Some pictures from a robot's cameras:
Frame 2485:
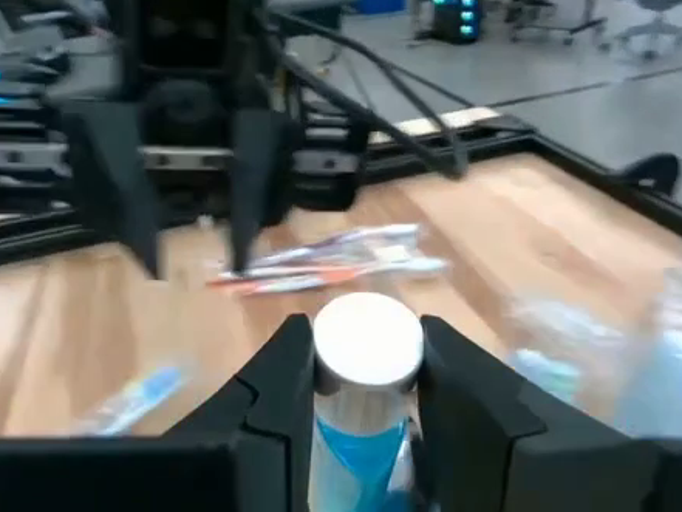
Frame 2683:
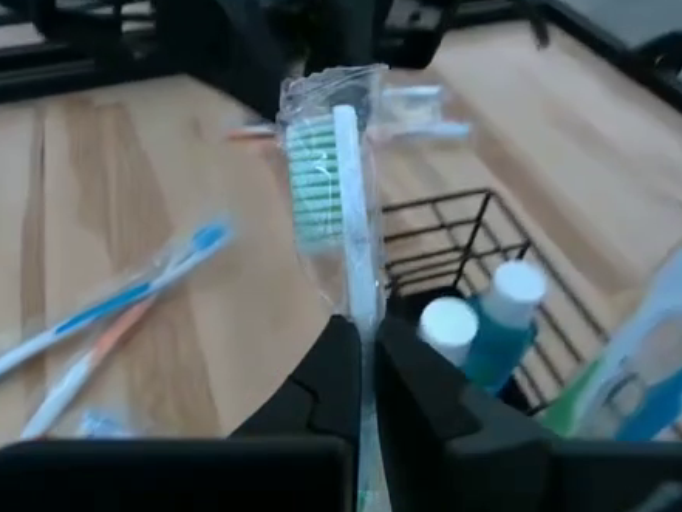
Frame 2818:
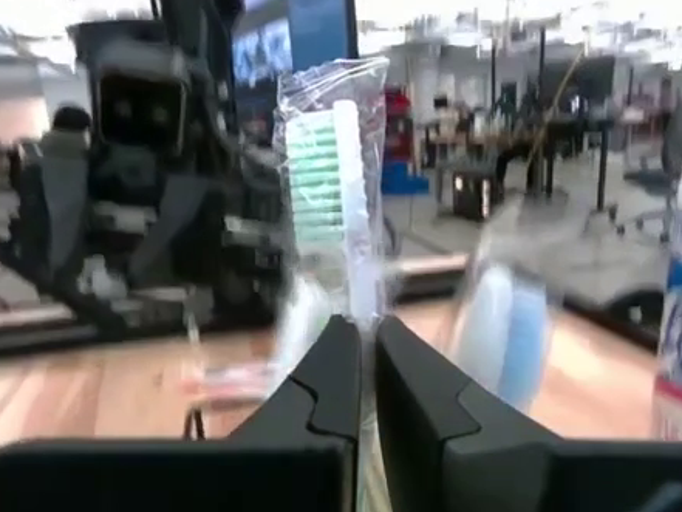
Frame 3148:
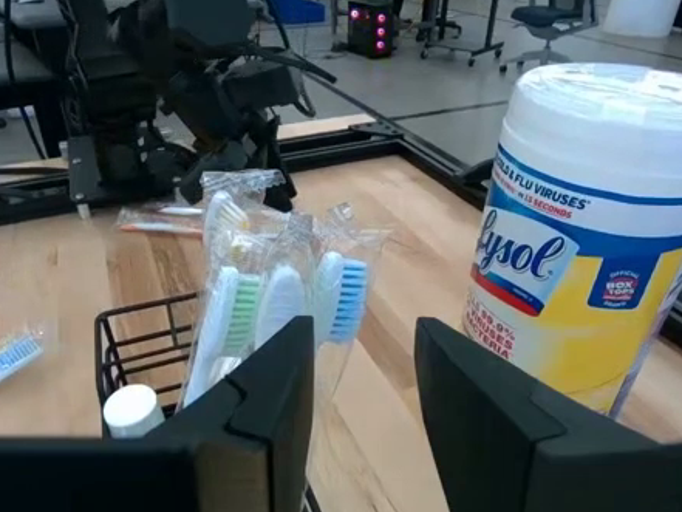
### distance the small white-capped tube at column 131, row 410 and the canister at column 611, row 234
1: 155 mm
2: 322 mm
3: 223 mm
3

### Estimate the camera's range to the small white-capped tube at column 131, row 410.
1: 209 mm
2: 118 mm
1

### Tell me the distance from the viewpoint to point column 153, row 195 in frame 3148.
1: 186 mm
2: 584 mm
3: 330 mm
2

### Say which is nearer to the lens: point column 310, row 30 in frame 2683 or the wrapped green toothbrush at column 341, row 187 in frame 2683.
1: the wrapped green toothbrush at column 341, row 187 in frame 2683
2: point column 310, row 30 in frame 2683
1

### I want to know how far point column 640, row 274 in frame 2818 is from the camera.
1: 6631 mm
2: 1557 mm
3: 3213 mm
3

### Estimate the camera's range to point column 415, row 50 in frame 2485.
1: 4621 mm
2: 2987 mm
1

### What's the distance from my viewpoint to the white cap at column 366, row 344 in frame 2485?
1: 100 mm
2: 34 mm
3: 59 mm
1

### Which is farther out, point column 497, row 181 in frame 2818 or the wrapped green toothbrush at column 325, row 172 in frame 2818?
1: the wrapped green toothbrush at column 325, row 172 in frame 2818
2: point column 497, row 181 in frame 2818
2

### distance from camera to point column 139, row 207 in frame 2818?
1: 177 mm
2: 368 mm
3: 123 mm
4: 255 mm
4

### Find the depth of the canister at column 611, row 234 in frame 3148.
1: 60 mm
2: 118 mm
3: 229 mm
3

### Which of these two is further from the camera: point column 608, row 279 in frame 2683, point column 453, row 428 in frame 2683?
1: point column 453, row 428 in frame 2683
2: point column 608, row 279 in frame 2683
2

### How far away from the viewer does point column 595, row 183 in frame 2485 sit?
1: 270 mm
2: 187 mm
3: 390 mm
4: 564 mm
4

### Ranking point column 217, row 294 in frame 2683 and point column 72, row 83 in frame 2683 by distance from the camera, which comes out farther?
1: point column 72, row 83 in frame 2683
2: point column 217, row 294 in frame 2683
1

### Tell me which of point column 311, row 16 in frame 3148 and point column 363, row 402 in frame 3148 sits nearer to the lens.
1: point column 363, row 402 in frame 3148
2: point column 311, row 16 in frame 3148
1

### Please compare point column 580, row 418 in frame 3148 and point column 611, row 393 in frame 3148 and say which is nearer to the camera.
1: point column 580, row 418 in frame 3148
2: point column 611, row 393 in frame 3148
1

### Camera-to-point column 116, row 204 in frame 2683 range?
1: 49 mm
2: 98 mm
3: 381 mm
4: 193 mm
3

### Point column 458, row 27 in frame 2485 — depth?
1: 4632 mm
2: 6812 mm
1

